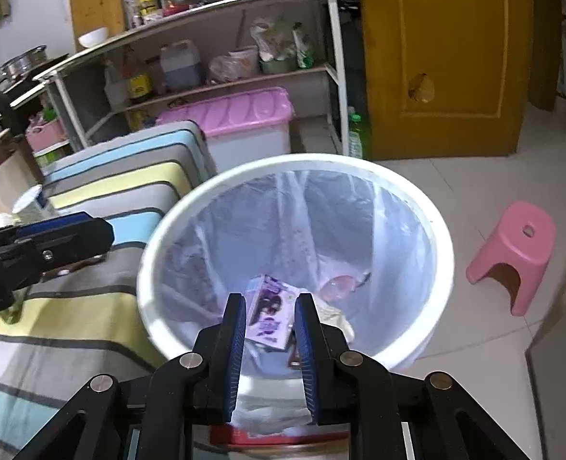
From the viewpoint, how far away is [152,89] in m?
1.14

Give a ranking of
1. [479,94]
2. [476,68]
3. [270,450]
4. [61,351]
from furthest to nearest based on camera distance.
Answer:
[479,94] → [476,68] → [270,450] → [61,351]

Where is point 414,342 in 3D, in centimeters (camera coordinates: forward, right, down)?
(14.4, 7.4, 6.2)

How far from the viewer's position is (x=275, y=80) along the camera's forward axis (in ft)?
3.94

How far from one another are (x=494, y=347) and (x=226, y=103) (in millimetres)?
1211

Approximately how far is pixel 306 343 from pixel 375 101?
1140 millimetres

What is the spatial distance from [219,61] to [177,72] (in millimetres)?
186

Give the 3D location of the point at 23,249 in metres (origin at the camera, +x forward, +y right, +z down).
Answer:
(0.088, -0.109, 0.008)

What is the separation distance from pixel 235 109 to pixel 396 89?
62.2cm

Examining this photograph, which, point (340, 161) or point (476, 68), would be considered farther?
point (476, 68)

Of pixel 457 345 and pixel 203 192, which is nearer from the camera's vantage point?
pixel 203 192

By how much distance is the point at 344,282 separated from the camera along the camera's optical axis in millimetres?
345

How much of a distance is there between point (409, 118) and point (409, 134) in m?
0.07

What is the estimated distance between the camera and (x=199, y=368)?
7.3cm

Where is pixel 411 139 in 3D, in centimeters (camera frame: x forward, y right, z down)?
(112.9, 54.6, -38.0)

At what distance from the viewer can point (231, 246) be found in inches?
12.68

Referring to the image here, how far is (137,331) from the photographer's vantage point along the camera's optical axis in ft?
0.65

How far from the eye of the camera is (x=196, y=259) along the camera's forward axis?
0.28m

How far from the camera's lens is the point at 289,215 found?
0.34 m

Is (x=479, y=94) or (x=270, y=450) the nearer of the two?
(x=270, y=450)

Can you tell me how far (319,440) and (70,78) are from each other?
1360 mm

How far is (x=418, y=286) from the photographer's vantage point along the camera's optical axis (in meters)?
0.21

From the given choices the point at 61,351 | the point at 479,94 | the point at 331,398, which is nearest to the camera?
the point at 331,398
